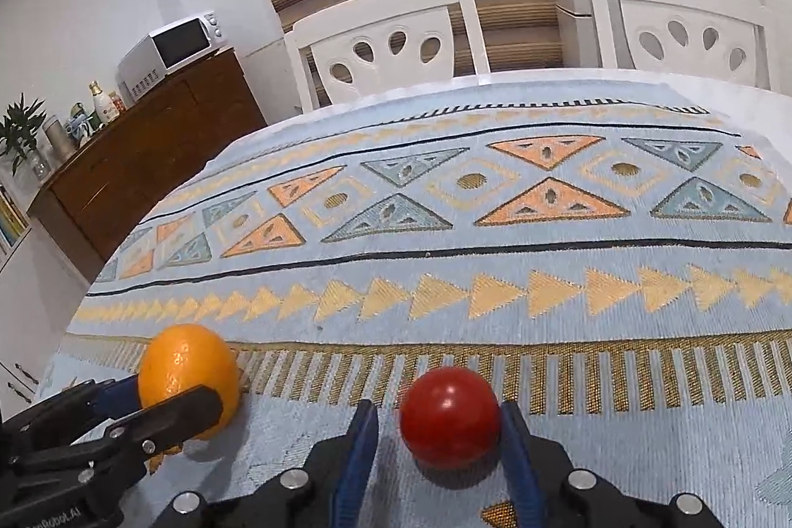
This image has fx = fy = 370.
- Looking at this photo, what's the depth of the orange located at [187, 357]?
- 0.137 m
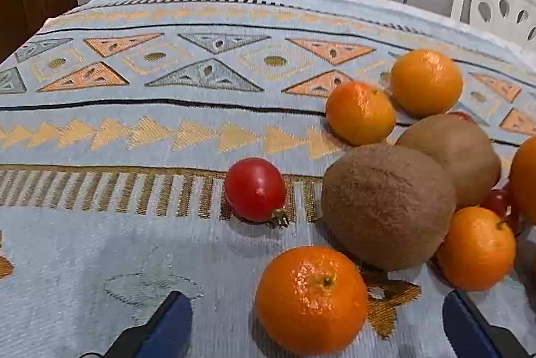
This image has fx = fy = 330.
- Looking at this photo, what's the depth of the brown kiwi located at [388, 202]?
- 0.129 m
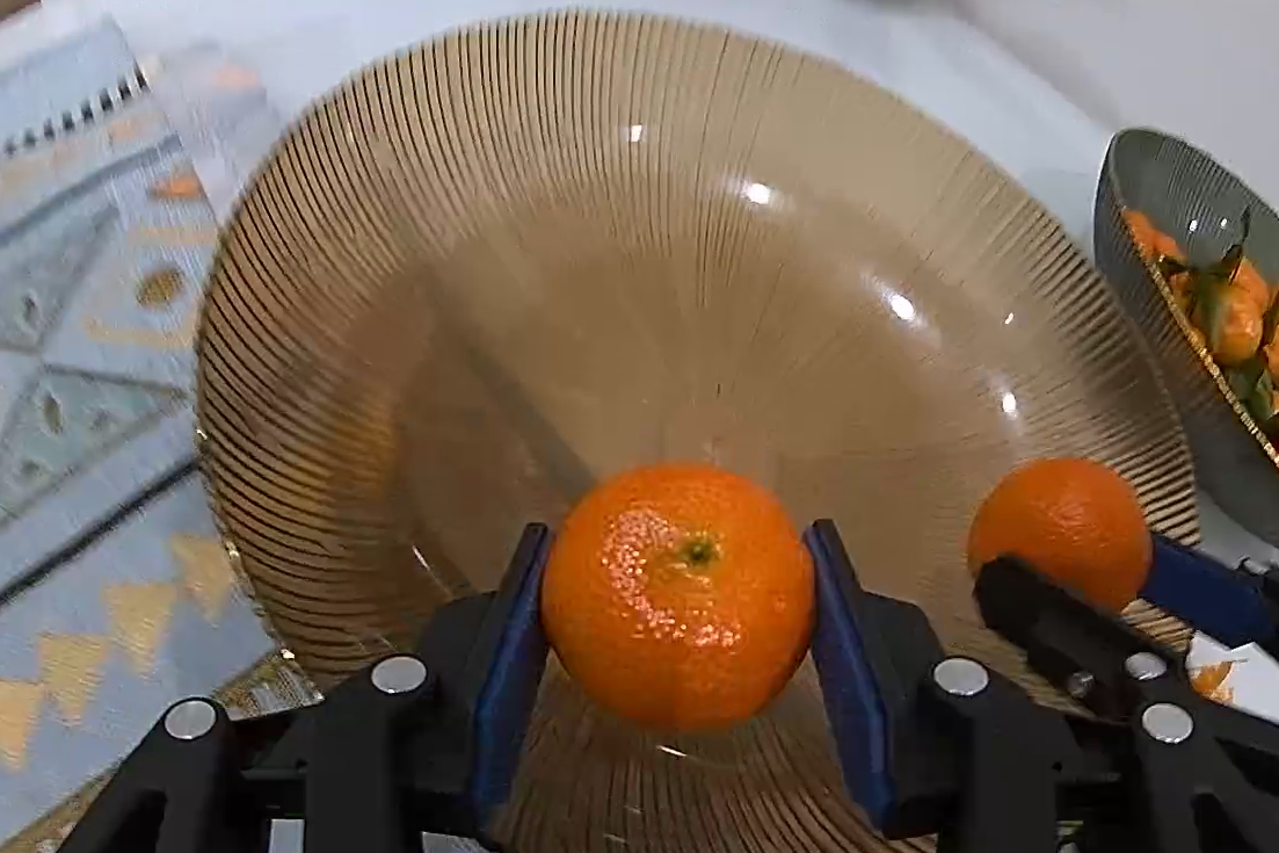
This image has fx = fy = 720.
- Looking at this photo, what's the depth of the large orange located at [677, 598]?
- 0.093 m
